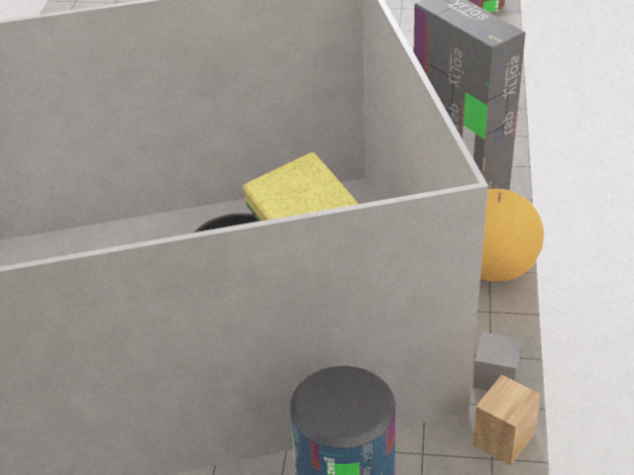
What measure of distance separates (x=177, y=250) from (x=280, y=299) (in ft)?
0.269

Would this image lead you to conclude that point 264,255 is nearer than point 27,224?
Yes

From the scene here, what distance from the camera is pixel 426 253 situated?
2.258ft

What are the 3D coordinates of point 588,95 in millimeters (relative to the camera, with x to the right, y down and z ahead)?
(663, -346, 2600)

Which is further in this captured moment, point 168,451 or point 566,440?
point 566,440

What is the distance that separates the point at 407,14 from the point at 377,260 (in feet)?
2.113

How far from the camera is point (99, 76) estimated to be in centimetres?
88.9

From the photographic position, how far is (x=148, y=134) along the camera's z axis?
936mm

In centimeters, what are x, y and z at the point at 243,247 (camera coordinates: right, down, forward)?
(-4.5, 0.6, 65.0)

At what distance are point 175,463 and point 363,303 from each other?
189 millimetres

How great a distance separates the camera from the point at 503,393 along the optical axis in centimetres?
76.3

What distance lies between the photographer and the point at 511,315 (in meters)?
0.883

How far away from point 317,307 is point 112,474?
202 mm

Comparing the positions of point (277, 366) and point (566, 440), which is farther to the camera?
point (566, 440)

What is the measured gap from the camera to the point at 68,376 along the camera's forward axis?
2.258 ft

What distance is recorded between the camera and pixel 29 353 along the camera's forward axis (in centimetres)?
66.8

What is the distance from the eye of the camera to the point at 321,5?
2.927 ft

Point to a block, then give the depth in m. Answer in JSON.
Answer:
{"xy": [495, 359], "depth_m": 0.806}
